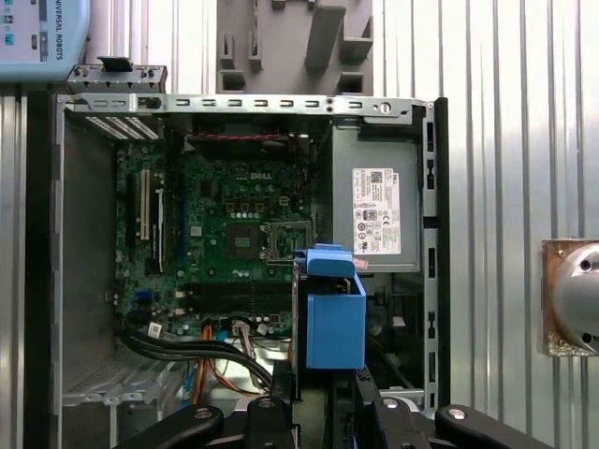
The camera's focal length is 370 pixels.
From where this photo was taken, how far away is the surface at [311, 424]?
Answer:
5.3 in
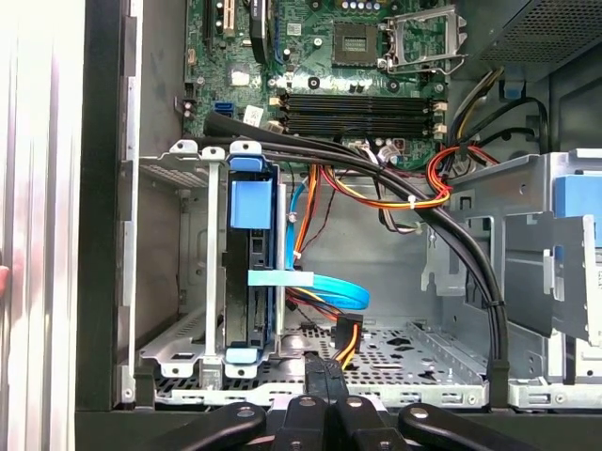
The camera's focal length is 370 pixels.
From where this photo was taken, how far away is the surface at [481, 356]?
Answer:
10.8 in
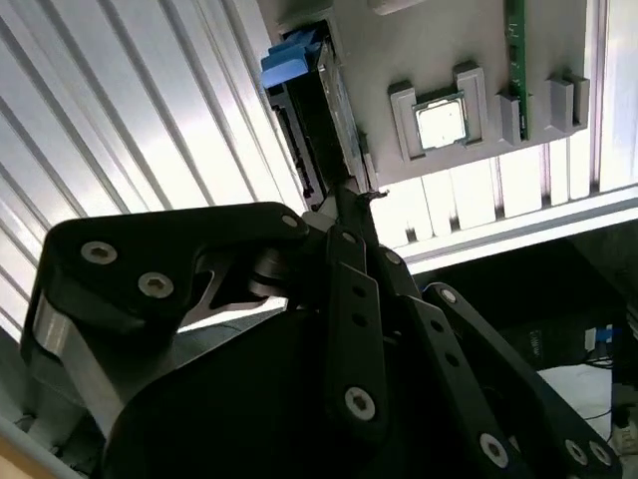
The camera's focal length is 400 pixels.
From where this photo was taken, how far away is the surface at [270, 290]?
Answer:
4.3 in
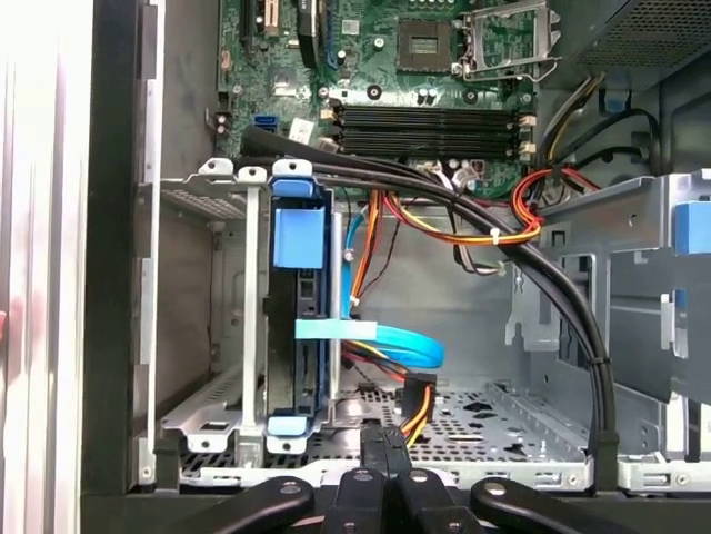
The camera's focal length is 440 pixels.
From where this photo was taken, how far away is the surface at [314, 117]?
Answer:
13.3 in
